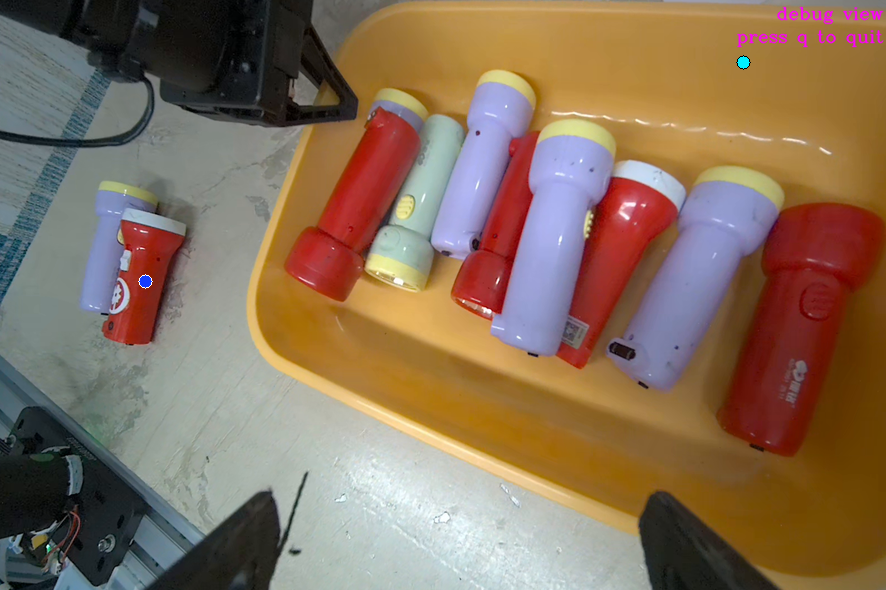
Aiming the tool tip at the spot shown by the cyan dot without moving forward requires 15.8 centimeters right and 10.9 centimeters up.
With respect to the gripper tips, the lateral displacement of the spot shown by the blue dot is 29.7 centimeters left.
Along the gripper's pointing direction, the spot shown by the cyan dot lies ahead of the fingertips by 18.6 centimeters.
